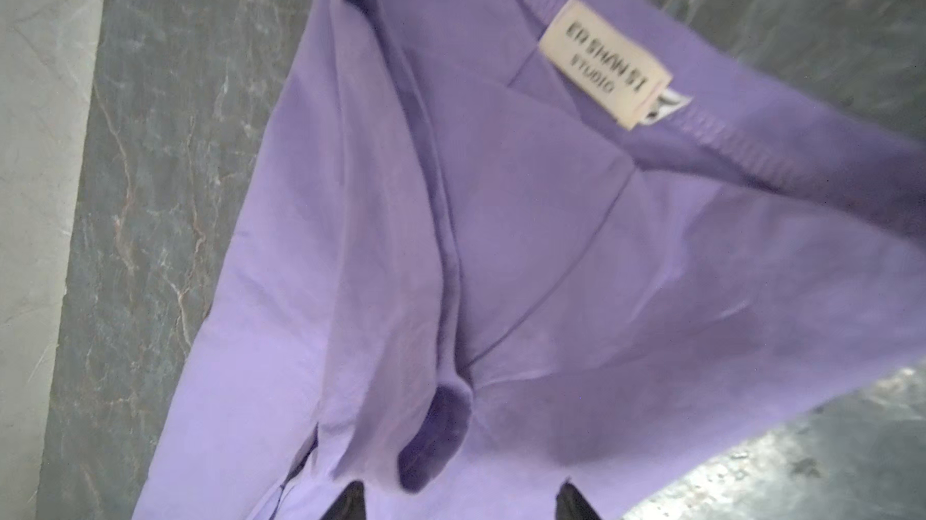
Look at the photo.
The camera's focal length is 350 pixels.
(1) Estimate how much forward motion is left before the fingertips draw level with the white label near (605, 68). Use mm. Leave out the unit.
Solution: 64
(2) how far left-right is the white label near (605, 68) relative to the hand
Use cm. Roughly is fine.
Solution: right: 5
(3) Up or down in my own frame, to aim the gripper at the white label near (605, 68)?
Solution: up
